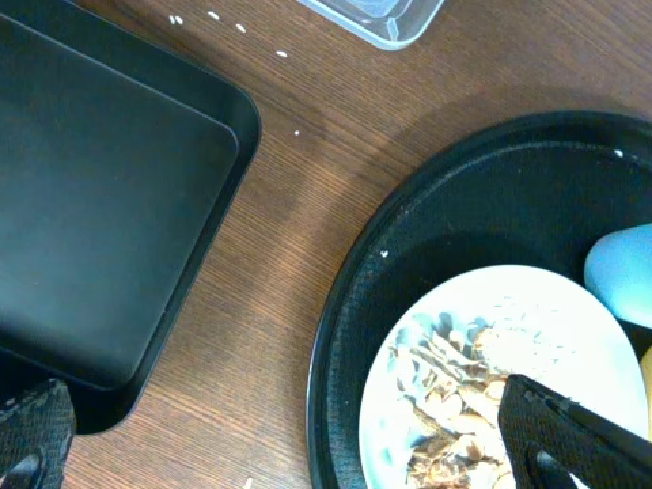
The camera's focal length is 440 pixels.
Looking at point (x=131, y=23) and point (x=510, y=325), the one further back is point (x=510, y=325).
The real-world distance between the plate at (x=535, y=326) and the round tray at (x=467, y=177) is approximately 10.4 cm.
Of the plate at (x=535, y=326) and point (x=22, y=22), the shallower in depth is point (x=22, y=22).
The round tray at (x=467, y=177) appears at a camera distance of 29.0 cm.
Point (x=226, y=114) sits 24.6 cm from the camera.
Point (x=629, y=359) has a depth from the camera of 29.0 cm.
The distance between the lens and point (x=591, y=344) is 29.4 cm.
